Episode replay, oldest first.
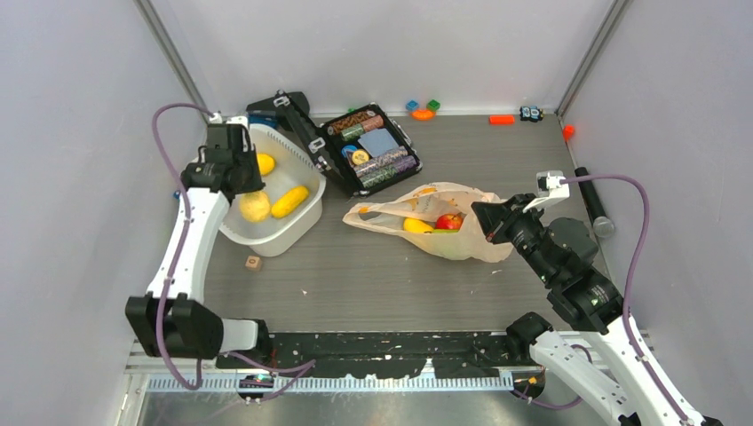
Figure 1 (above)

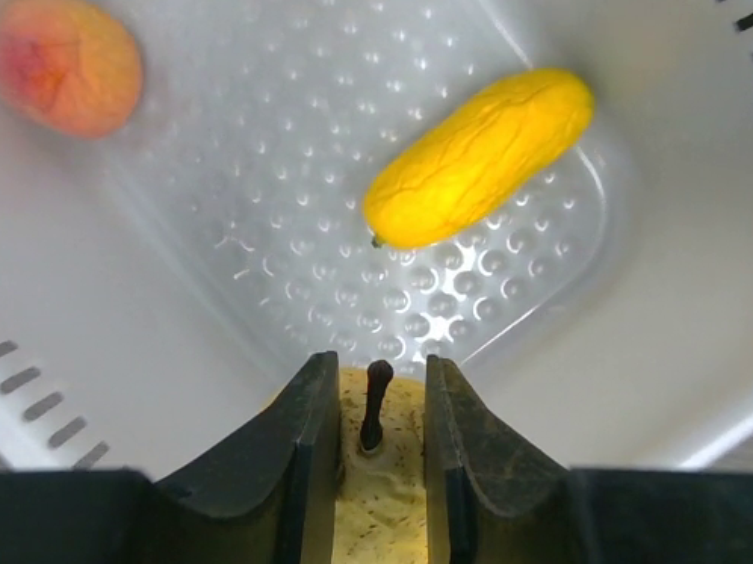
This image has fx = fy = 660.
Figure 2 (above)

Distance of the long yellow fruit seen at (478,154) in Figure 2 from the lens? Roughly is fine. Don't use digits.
thirty centimetres
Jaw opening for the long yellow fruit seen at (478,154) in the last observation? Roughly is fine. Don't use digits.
five centimetres
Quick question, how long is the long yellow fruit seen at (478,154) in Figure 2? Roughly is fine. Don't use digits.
twelve centimetres
